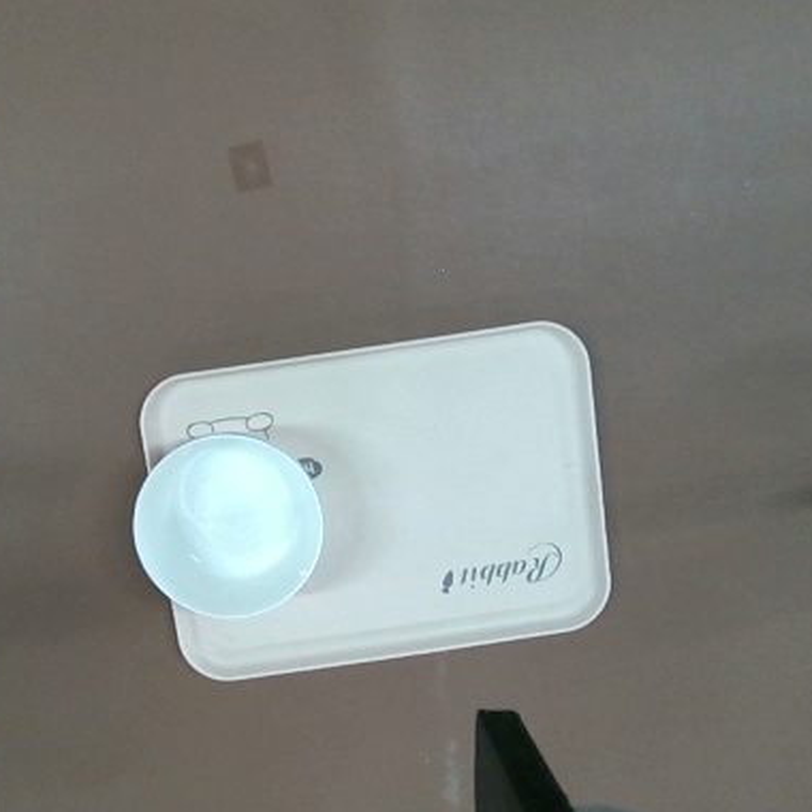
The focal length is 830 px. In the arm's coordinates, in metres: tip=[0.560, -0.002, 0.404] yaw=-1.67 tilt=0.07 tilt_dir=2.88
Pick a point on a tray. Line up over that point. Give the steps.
Tray: pixel (494, 471)
Spot straight below the gripper: (278, 412)
Gap right in the image ≈ 0.148 m
Gap up in the image ≈ -0.045 m
Image right, in the arm's axes = (cos(yaw), sin(yaw)) = (cos(-1.67), sin(-1.67)) = (-0.099, -0.995)
Image up, in the arm's axes = (-sin(yaw), cos(yaw)) = (0.995, -0.099)
Move = gap right × image right + gap up × image up = 0.148 × (-0.099, -0.995) + (-0.045) × (0.995, -0.099) = (-0.059, -0.143) m
Target = tip + move = (0.560, -0.002) + (-0.059, -0.143) = (0.501, -0.145) m
Distance to move = √((-0.059)² + (-0.143)²) = 0.155 m
Lined up to begin with (within 0.02 m)? 0.155 ≥ 0.02, so no
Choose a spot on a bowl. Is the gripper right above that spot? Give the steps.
Bowl: pixel (225, 526)
Spot straight below the gripper: (278, 412)
Gap right in the image ≈ -0.038 m
Gap up in the image ≈ -0.075 m
Image right, in the arm's axes = (cos(yaw), sin(yaw)) = (cos(-1.67), sin(-1.67)) = (-0.099, -0.995)
Image up, in the arm's axes = (-sin(yaw), cos(yaw)) = (0.995, -0.099)
Move = gap right × image right + gap up × image up = -0.038 × (-0.099, -0.995) + (-0.075) × (0.995, -0.099) = (-0.071, 0.045) m
Target = tip + move = (0.560, -0.002) + (-0.071, 0.045) = (0.489, 0.043) m
Distance to move = √((-0.071)² + 0.045²) = 0.084 m
Lined up (within 0.02 m)? 0.084 ≥ 0.02, so no
